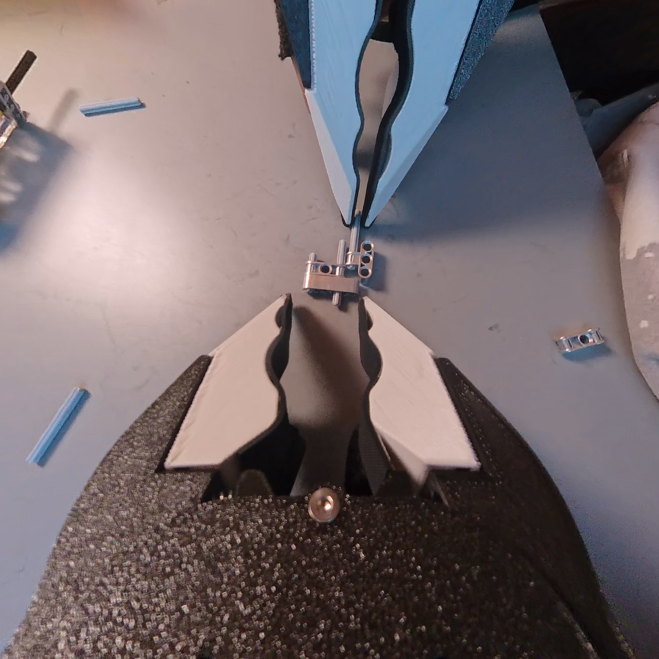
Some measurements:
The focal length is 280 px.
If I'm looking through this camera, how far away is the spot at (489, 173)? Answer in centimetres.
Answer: I'd estimate 17.6 centimetres.
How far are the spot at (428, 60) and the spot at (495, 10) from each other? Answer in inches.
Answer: It comes to 1.0 inches.
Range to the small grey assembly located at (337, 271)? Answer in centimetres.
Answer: Roughly 15.9 centimetres from the viewpoint.
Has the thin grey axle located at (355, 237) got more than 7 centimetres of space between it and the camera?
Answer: yes
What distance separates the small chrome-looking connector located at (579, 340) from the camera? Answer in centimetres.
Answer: The small chrome-looking connector located at (579, 340) sits about 14.4 centimetres away.
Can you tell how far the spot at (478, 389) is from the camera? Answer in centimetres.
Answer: Depth: 14.7 centimetres.
